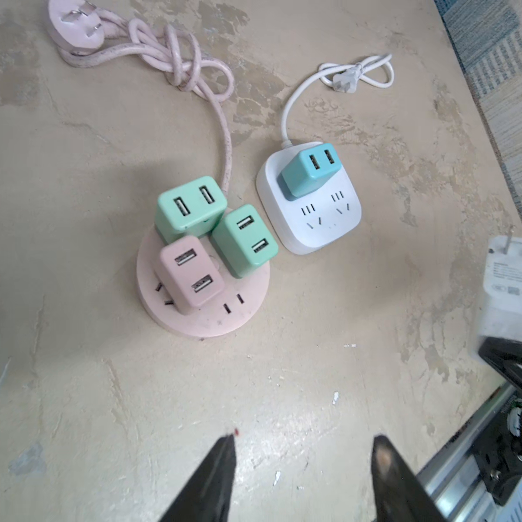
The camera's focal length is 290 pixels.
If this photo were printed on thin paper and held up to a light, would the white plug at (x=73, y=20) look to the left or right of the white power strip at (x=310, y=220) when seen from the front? Left
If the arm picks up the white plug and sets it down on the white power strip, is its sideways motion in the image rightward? Yes
